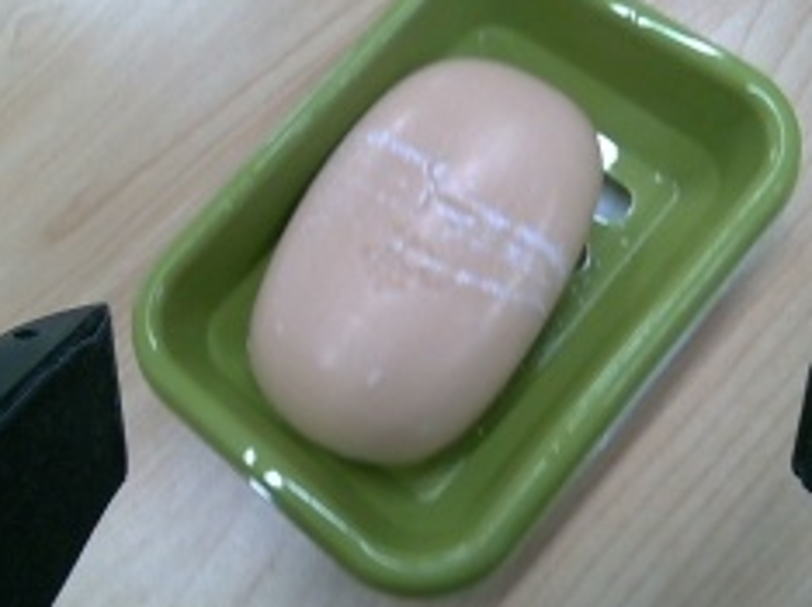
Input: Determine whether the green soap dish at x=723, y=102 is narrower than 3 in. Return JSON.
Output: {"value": false}
